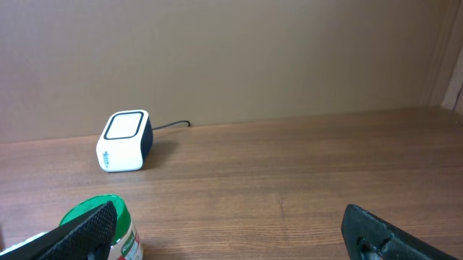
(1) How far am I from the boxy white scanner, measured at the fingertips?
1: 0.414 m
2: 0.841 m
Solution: 1
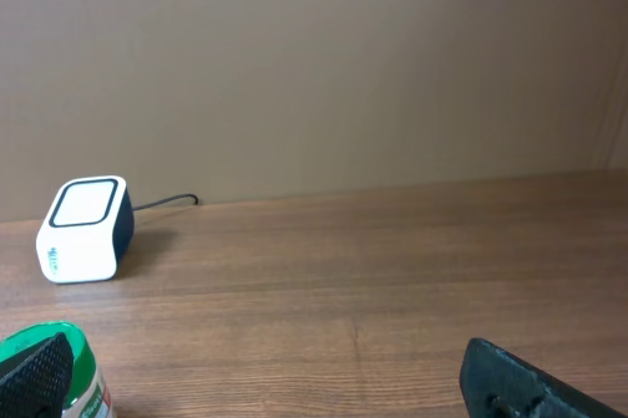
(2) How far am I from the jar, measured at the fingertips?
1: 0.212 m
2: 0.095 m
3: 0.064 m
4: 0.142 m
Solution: 1
